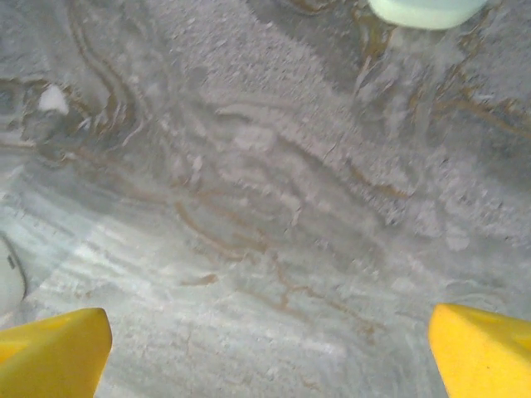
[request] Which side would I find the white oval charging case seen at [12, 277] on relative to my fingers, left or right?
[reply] left
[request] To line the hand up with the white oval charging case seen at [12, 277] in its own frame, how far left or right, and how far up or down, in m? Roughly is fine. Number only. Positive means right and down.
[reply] [-0.16, 0.06]
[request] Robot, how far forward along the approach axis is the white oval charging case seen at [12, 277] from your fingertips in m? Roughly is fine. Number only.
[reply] 0.10
